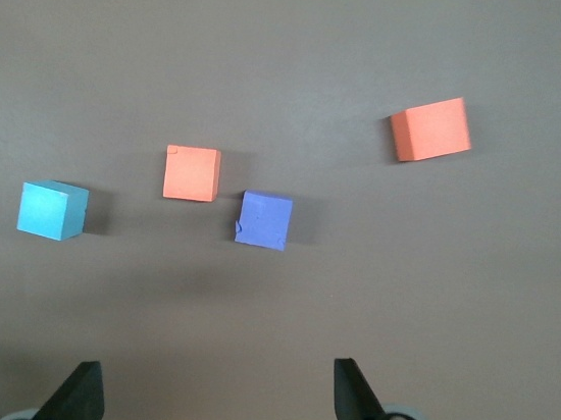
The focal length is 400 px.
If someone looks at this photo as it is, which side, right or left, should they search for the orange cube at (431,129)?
right
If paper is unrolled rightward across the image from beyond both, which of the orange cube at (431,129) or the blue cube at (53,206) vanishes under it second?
the orange cube
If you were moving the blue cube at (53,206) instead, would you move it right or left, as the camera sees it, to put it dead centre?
right
